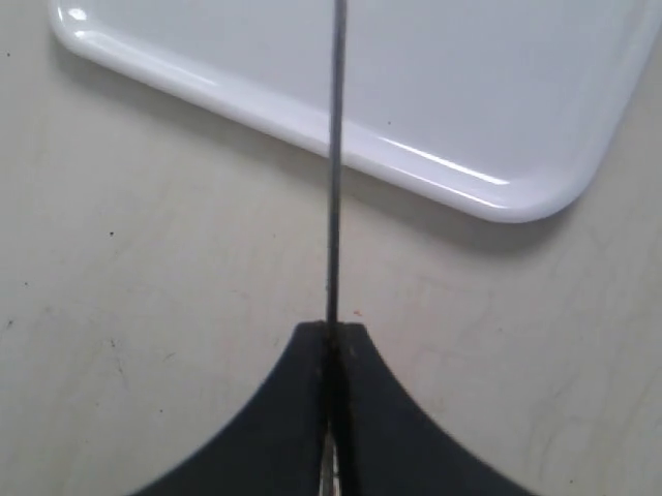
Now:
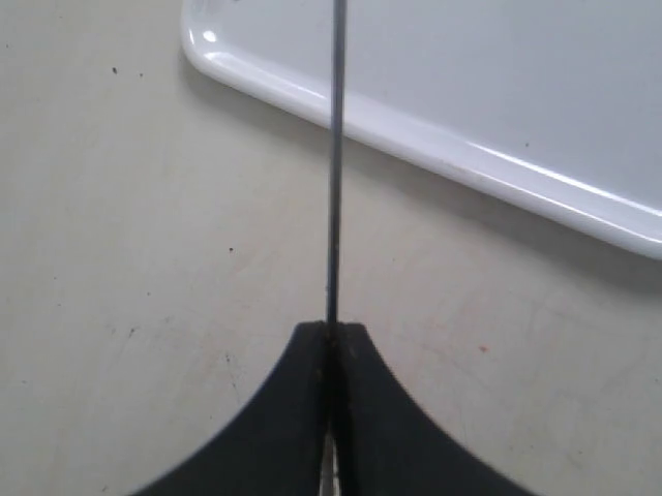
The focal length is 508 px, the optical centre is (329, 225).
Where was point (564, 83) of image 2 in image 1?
[420, 67]
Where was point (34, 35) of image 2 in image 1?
out of view
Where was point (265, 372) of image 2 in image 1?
[152, 354]
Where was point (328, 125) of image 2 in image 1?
[209, 106]
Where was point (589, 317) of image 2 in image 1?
[445, 279]
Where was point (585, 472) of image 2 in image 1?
[446, 417]
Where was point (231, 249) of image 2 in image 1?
[111, 233]
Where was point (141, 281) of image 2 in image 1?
[16, 271]
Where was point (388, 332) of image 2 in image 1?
[271, 305]
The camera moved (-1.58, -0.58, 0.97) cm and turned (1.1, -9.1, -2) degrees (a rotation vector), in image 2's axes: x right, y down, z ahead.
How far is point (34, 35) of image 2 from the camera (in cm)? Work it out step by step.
Match in image 1: out of view, so can't triangulate
Estimated depth ≈ 31.4 cm
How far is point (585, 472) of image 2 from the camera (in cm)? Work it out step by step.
Match in image 1: (446, 417)
Lens distortion: small
Corrected for the turn = (446, 417) rotated by (-1.1, 9.1, 2) degrees = (529, 444)
Parallax in x = 529 − 585 = -56 px
Pixels from centre = 529 − 329 = 200 px
Depth = (focal length × move right − pixels from centre × move ahead) / parallax = (508 × (-1.58) − 200 × 0.97) / (-56) = (-802.64 − 194) / (-56) = -996.64 / (-56) = 17.8 cm
